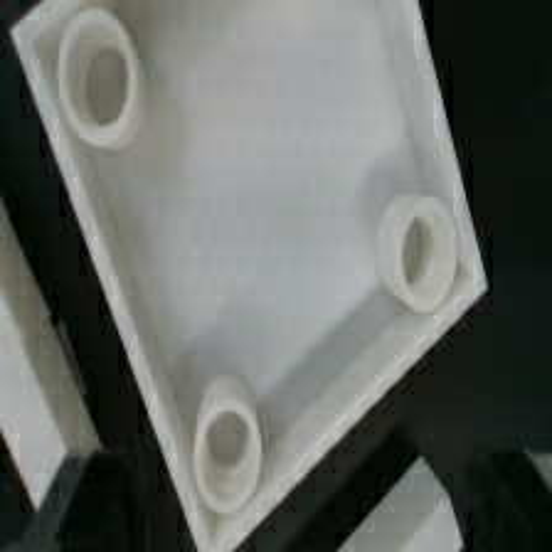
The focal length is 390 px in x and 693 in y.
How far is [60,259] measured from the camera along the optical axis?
0.198 metres

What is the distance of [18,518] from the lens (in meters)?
0.204

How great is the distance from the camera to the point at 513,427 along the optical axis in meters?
0.248

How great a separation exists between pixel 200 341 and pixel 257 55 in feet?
0.297

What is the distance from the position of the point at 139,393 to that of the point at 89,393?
2.5 cm

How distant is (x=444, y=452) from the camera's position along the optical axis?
0.242 metres

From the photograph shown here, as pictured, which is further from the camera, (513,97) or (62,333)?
(513,97)

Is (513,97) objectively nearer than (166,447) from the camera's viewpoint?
No

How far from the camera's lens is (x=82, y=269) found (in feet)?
0.657

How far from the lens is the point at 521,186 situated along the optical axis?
9.30 inches

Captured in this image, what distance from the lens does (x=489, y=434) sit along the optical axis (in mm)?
246

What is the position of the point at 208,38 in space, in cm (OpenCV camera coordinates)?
(-3.7, -6.7, 19.9)

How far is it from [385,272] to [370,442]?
6.1 centimetres

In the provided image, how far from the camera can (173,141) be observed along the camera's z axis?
0.658ft

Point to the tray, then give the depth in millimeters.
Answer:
[247, 247], 211 millimeters

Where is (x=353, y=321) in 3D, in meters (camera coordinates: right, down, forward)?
(0.042, 0.016, 0.223)

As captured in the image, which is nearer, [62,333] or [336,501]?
[62,333]

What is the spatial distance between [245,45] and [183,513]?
0.147 metres
